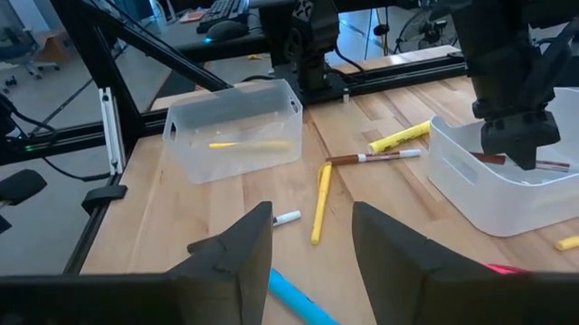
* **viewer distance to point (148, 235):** 0.364 metres
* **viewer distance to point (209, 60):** 0.844 metres
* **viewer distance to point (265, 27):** 0.822 metres
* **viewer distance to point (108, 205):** 0.419 metres
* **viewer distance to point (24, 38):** 3.790 metres
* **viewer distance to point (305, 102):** 0.568 metres
